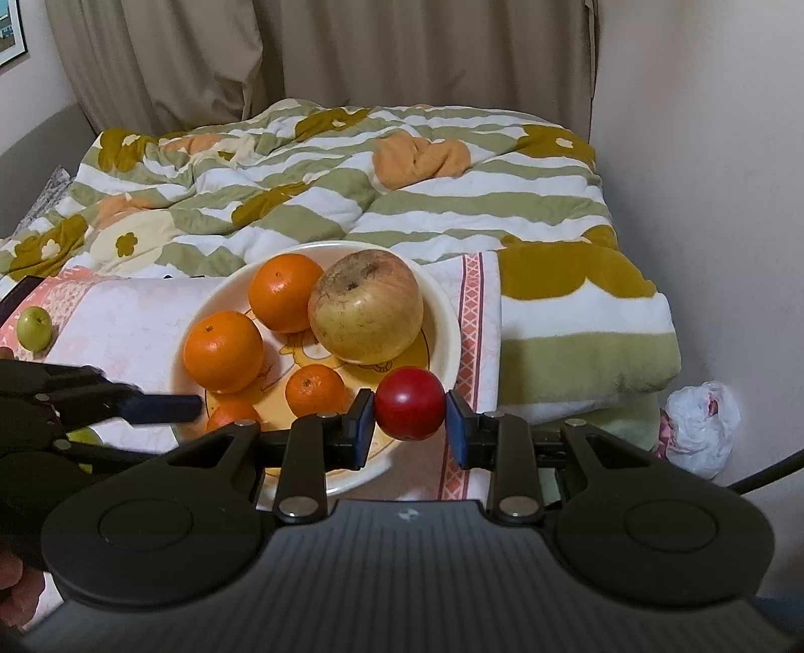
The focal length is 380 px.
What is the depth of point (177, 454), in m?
0.070
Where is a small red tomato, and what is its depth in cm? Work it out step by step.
Position in the image: (408, 400)
Edges: (410, 366), (410, 440)
Size in the image = 440 - 366 = 74 px
Real size ≈ 2.7 cm
Depth = focal length · real size / size in the image = 380 · 2.7 / 74 = 13.9 cm
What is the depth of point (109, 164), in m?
0.864
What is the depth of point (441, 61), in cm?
106.5
